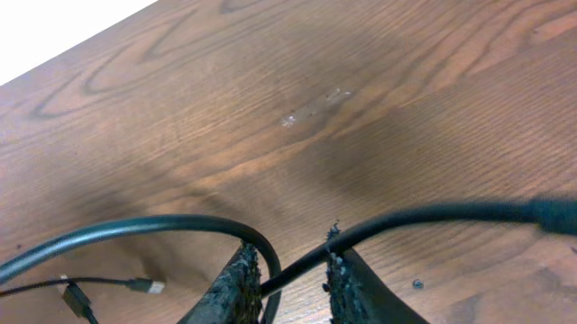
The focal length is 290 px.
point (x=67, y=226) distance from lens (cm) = 36
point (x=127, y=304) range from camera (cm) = 31
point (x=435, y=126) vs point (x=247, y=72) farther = point (x=247, y=72)
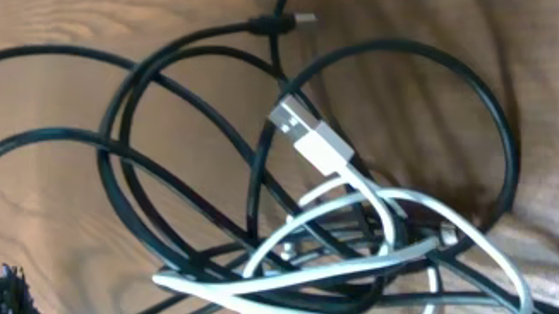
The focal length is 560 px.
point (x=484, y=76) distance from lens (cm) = 21
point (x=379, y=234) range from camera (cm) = 24
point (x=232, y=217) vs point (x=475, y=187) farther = point (x=232, y=217)
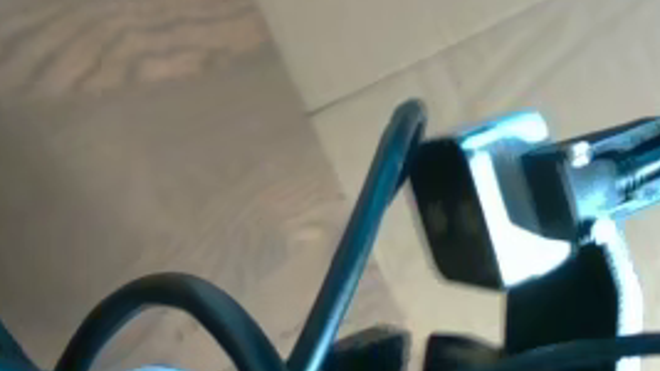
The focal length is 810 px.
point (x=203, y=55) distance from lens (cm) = 73
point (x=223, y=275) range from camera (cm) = 61
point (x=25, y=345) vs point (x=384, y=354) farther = point (x=25, y=345)
